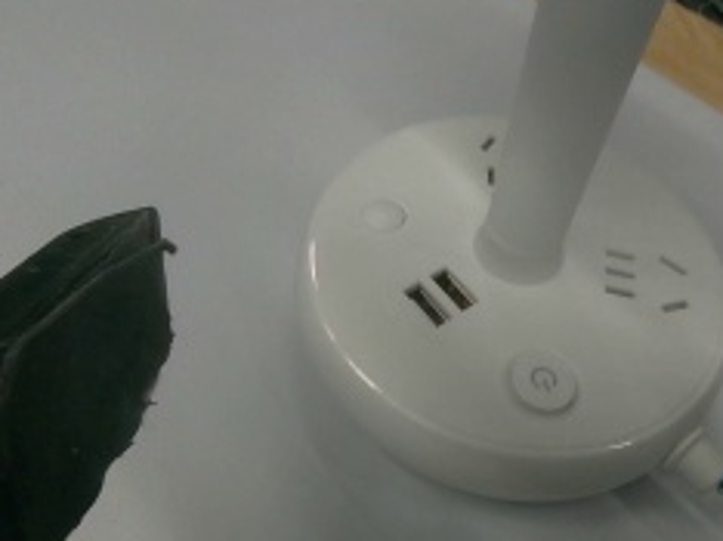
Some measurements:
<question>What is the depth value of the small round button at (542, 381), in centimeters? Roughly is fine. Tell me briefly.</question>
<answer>The small round button at (542, 381) lies at roughly 15 centimeters from the camera.</answer>
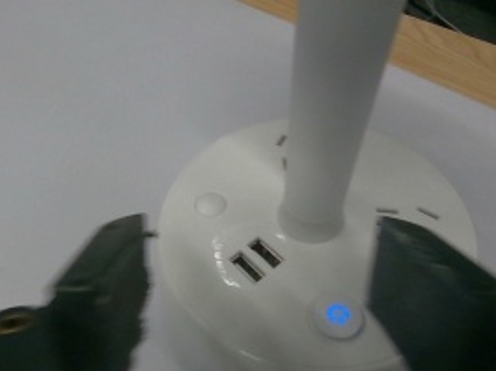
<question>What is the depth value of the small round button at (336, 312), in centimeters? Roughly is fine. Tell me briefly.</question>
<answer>The small round button at (336, 312) lies at roughly 13 centimeters from the camera.</answer>
